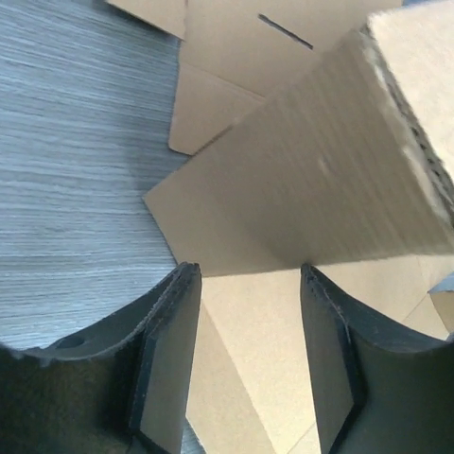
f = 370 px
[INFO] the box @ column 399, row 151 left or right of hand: right
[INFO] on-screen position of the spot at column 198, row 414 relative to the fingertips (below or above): below
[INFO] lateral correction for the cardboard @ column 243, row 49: 0.6 cm to the left
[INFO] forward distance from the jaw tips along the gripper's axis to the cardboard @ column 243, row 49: 20.2 cm
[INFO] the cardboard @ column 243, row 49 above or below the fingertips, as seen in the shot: above
